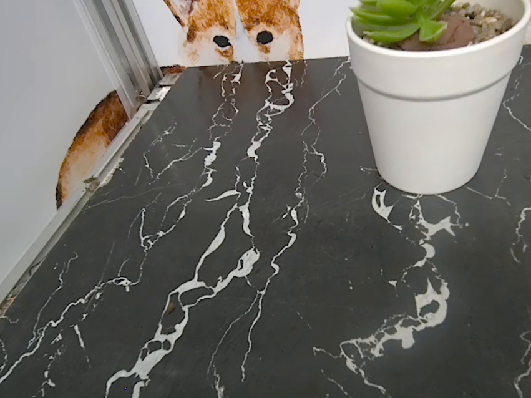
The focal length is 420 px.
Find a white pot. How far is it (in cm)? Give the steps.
Position in the image: (432, 95)
Opposite edges: (363, 110), (510, 73)
Apparent span = √((510 - 363)² + (110 - 73)²) = 152 px
Actual span ≈ 7.5 cm
Distance from the camera = focal length × actual span / apparent span = 420 × 7.5 / 152 = 20.7 cm
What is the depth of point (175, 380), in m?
0.203
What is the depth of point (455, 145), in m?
0.230
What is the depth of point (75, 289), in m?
0.253
